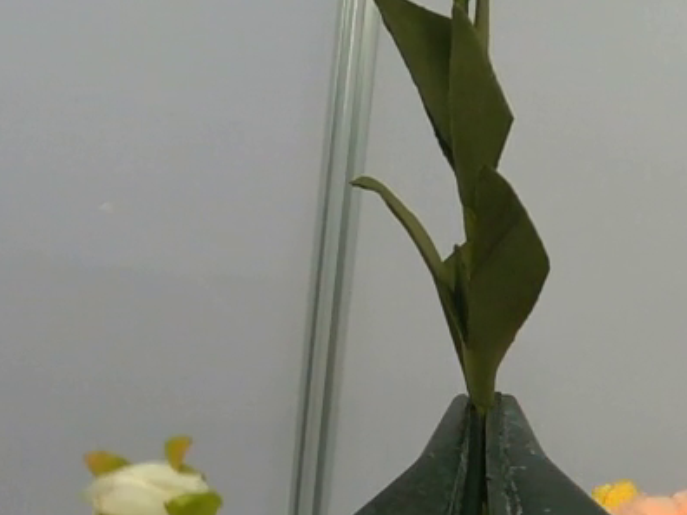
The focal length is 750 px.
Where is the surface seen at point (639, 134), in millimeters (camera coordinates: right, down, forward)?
(212, -90, 519)

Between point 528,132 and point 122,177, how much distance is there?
0.332 m

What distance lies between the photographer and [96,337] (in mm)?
654

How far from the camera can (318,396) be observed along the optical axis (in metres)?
0.756

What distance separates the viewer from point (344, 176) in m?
0.755

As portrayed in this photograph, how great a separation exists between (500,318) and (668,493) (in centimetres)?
42.1

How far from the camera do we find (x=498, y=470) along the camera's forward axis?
97mm

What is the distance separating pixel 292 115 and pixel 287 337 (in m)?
0.213

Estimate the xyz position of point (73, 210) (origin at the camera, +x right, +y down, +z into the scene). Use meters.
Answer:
(-0.206, -0.035, 0.642)

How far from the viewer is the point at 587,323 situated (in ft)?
1.758

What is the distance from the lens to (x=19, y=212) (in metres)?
0.619

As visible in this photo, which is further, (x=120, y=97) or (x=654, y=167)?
(x=120, y=97)

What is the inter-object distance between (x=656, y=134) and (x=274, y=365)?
0.419 m

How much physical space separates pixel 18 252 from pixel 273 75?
0.270 m

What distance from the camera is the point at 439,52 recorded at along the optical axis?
12.0 centimetres

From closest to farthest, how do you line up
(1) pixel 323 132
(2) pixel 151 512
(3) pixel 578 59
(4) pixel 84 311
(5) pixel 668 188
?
(2) pixel 151 512 < (5) pixel 668 188 < (3) pixel 578 59 < (4) pixel 84 311 < (1) pixel 323 132

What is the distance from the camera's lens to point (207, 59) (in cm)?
69.9

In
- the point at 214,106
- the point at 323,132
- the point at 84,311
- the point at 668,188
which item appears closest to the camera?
the point at 668,188

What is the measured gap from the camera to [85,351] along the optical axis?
2.131 feet

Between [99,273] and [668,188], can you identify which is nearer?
[668,188]

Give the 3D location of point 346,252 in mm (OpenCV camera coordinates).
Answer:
(6, -4, 758)

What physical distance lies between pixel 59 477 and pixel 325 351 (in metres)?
0.254
